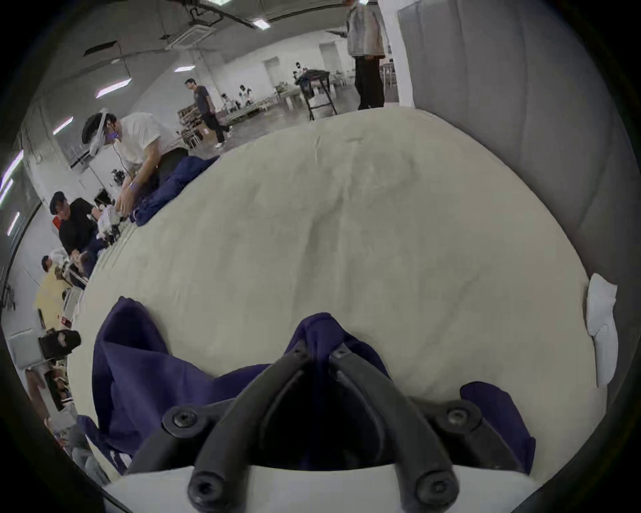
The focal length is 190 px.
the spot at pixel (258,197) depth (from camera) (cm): 31
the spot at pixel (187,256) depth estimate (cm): 27
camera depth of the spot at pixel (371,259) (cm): 18
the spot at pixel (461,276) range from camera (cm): 15
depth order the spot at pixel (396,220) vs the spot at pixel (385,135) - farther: spot at pixel (385,135)
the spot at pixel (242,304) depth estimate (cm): 19
